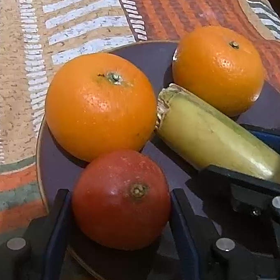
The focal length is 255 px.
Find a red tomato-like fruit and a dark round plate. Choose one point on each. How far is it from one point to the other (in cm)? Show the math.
Red tomato-like fruit: at (122, 199), depth ≈ 9.7 cm
Dark round plate: at (279, 116), depth ≈ 17.7 cm
Offset across the image ≈ 13.1 cm
Depth offset = 17.7 - 9.7 = 8.0 cm
Total distance = sqrt(offset across the image^2 + depth offset^2) = sqrt(13.1^2 + 8.0^2) = 15.3 cm
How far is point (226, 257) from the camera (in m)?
0.069
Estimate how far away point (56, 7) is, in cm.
22.7
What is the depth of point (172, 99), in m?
0.145
